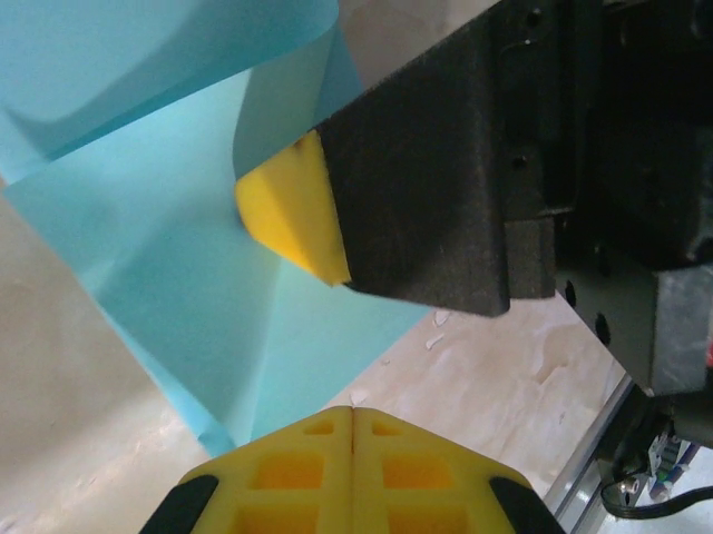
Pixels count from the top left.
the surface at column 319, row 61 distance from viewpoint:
13.1 cm.
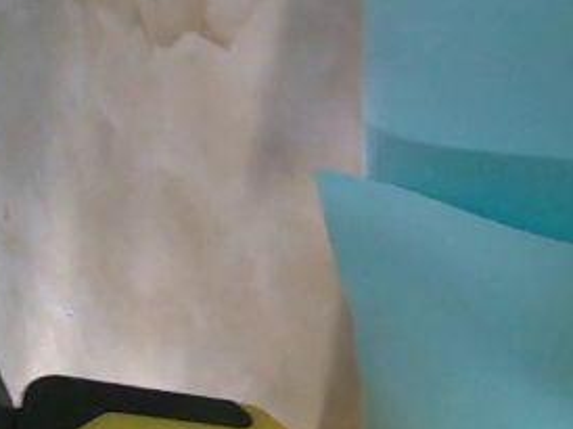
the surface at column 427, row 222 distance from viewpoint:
13.1 cm.
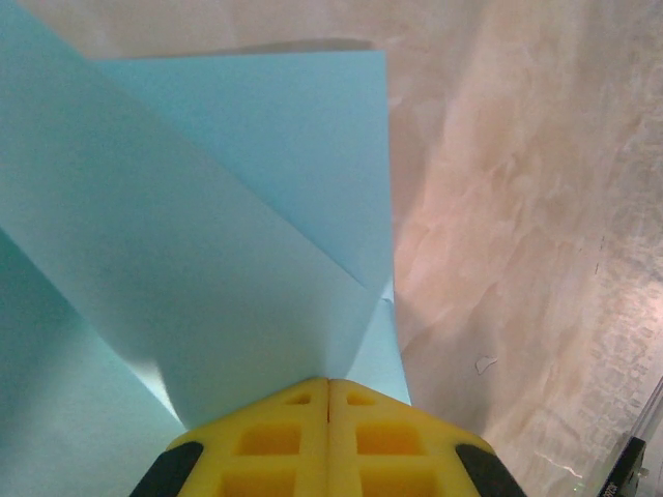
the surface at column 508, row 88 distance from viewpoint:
12.3 cm.
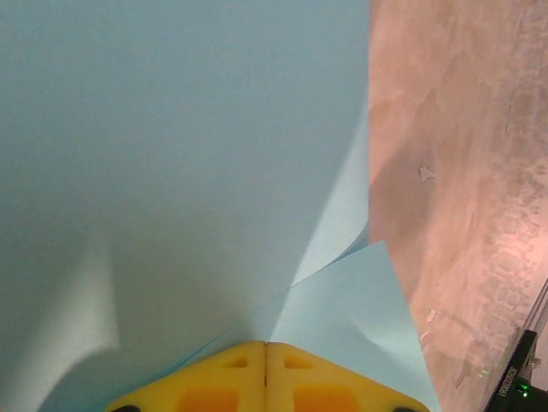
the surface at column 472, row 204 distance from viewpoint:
21.1 cm.
